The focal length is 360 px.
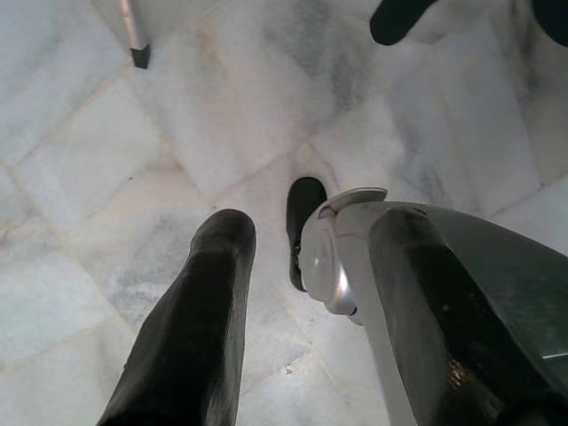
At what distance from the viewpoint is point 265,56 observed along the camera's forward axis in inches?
23.42

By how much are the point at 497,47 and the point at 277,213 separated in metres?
0.473

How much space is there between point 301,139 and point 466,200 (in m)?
0.310

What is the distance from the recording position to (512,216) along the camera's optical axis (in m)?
0.631

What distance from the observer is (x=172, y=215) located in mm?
615

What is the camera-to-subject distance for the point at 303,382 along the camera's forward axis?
0.646 metres

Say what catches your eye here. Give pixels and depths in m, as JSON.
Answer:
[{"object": "rail stand", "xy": [133, 35], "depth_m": 0.542}, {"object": "pale marble floor", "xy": [106, 151], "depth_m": 0.605}]

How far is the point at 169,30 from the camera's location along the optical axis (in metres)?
0.587

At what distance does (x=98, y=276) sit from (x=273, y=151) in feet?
1.243

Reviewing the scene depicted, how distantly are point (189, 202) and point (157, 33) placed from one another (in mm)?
287

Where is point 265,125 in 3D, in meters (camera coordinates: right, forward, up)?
(-0.031, 0.605, 0.151)

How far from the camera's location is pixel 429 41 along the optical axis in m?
0.599

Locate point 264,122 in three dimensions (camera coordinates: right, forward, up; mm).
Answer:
(-34, 604, 157)

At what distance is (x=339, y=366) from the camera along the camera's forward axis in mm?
644

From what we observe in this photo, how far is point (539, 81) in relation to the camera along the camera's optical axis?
611 millimetres
